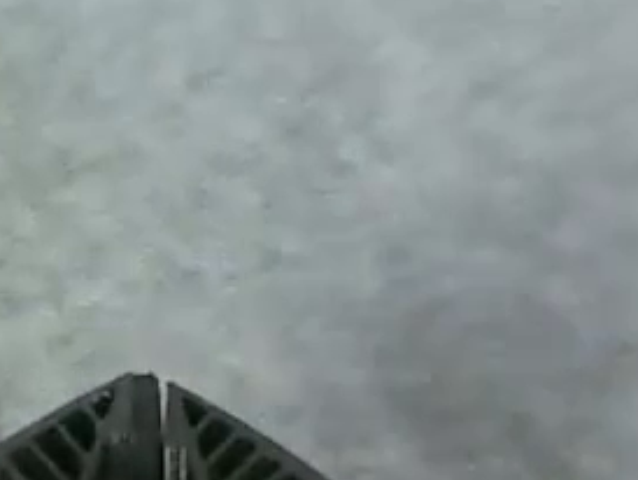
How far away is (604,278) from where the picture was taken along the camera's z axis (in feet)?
0.989

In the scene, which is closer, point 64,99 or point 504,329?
point 64,99

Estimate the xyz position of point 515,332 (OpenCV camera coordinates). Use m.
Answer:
(0.053, 0.025, 0.291)

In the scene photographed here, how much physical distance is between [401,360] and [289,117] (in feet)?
0.231

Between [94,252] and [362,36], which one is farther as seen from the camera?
[362,36]

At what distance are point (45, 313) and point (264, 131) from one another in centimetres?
7.4

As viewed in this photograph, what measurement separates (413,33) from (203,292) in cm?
9.3

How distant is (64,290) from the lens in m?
0.253

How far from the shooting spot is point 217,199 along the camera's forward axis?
0.268 metres

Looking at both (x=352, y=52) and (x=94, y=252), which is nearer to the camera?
(x=94, y=252)

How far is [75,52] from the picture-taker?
26.0 cm

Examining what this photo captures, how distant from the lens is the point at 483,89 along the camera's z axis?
297 mm

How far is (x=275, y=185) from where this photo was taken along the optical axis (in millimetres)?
274

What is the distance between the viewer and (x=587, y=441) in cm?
29.4

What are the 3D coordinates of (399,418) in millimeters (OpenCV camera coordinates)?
(21, 47, 278)

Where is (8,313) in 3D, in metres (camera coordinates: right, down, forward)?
(-0.075, 0.018, 0.248)

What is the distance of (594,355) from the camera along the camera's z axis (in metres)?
0.298

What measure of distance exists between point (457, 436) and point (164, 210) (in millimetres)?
98

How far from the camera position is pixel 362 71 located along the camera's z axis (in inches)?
11.24

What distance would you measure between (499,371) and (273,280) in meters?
0.067

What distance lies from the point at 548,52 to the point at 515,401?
0.099 m
